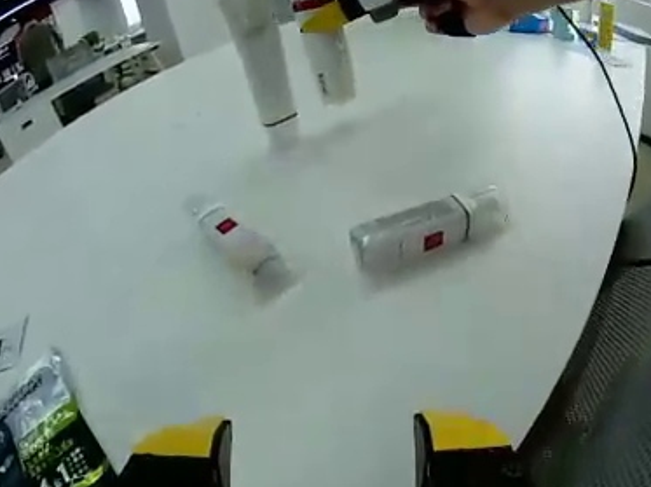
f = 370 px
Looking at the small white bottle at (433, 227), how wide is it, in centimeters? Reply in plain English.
The estimated width of the small white bottle at (433, 227) is 3.5 cm.
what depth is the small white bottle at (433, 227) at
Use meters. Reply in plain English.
Along the camera's viewing axis, the small white bottle at (433, 227) is 0.243 m out.
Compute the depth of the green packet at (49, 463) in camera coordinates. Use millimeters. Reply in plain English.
From the lens, the green packet at (49, 463) is about 175 mm away.
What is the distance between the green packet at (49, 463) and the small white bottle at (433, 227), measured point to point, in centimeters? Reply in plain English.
From the green packet at (49, 463) to the small white bottle at (433, 227) it is 32.2 cm.
